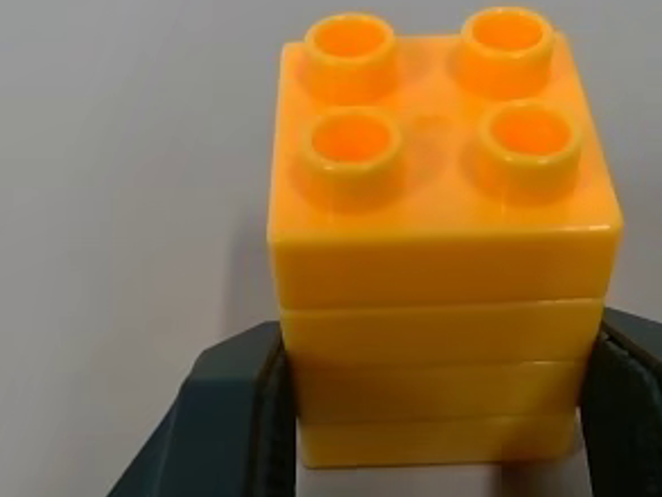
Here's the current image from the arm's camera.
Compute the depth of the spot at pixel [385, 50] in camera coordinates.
Approximately 3.6 inches.
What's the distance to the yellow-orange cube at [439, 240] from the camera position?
3.1 inches or so.
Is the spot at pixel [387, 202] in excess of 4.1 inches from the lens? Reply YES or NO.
NO
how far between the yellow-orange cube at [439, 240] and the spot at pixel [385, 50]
I'd say 0.9 inches.
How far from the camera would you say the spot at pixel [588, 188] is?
That's 3.2 inches.
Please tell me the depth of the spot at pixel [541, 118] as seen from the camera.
About 3.3 inches.
